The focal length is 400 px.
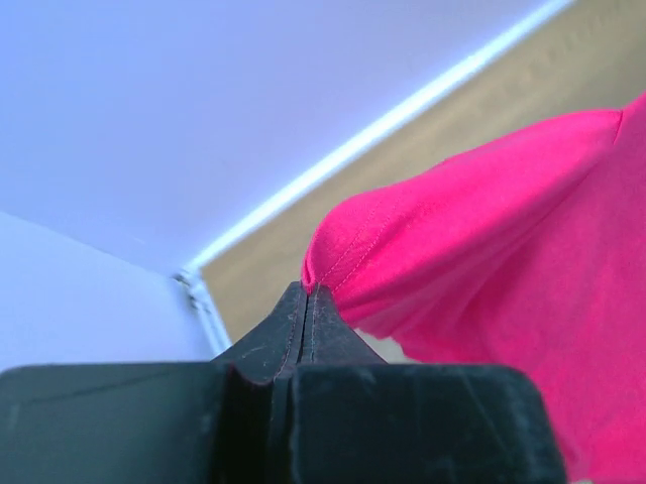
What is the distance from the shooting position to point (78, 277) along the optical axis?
1.543 ft

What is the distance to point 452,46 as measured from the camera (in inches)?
23.15

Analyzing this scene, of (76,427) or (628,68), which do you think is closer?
(76,427)

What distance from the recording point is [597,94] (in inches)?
21.56

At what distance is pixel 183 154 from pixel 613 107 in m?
0.577

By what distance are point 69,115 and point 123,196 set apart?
12.5cm

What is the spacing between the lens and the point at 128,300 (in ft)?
1.748

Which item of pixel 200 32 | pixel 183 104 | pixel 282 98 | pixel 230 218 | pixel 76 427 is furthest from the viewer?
pixel 230 218

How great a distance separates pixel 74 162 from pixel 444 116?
1.668ft

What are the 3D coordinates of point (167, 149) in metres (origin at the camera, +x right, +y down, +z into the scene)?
(-0.192, -0.119, 0.475)

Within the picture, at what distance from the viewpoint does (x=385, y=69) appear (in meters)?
0.555

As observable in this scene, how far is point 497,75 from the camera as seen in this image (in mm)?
610

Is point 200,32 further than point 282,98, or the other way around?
point 282,98

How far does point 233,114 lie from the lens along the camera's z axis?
48.5 cm

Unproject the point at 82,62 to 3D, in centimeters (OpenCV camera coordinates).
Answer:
(-22.3, -17.0, 35.7)

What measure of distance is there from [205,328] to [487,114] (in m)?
0.552

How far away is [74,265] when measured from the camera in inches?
18.72

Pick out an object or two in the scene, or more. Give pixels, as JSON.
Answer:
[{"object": "hem", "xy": [348, 257]}]
